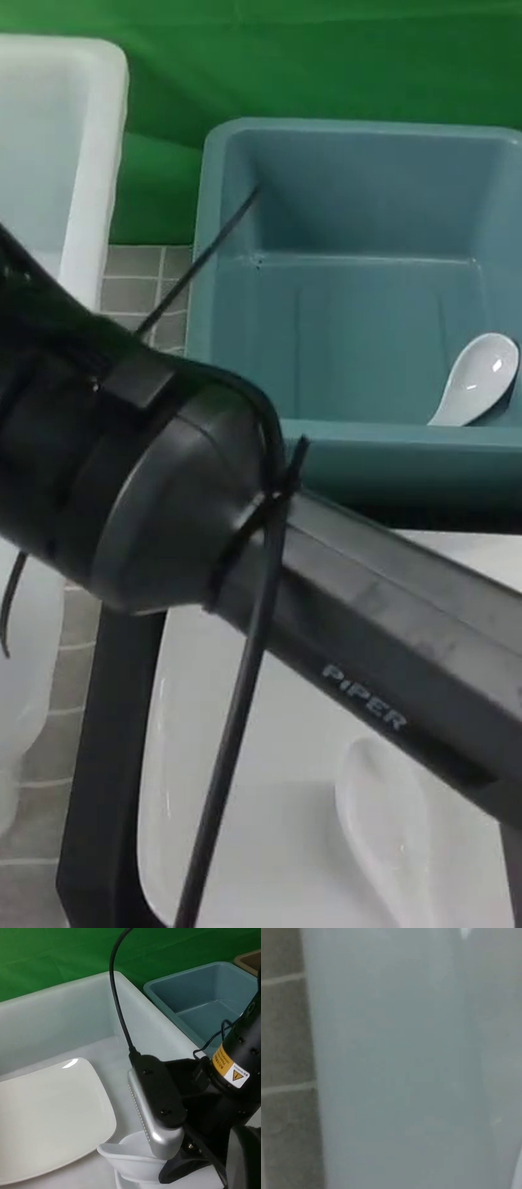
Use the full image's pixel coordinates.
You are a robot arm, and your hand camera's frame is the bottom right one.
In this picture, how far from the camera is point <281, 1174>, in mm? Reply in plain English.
The estimated depth of point <281, 1174> from the camera is 233mm.
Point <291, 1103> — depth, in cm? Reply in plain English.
The distance between the lens and point <291, 1103> is 23.9cm.
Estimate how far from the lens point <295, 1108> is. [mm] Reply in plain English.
In this image, the depth of point <295, 1108> is roughly 238mm.
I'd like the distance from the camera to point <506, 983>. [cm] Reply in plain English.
The distance between the lens and point <506, 983> is 23.6cm.
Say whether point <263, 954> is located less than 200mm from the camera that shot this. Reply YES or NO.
NO
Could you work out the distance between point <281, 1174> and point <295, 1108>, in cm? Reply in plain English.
Straight-line distance, point <281, 1174> to point <295, 1108>: 2.8cm.
